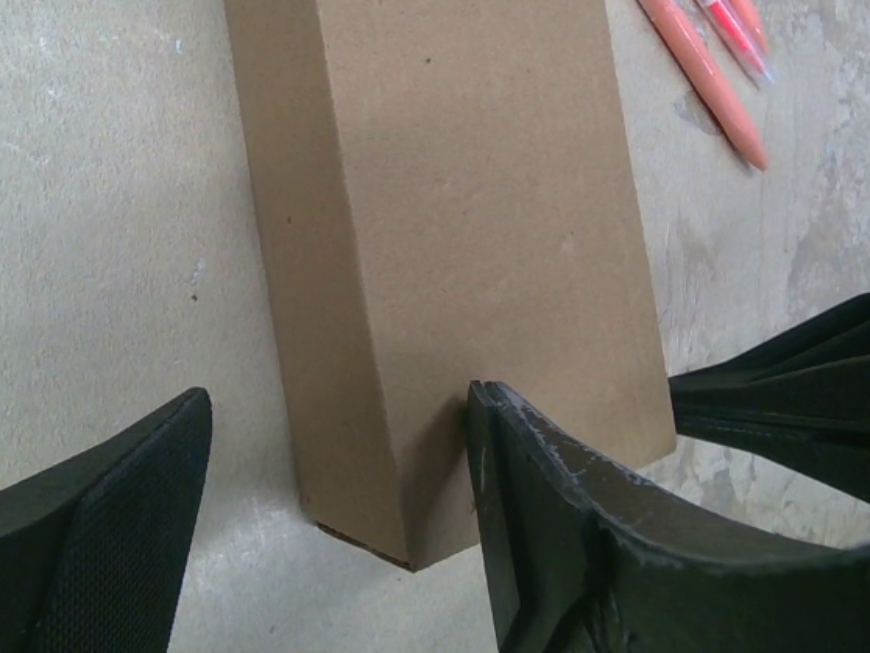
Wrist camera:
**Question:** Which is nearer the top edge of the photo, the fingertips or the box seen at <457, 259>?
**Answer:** the box seen at <457, 259>

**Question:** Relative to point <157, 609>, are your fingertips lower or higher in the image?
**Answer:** higher

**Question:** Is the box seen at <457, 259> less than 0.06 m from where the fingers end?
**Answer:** yes

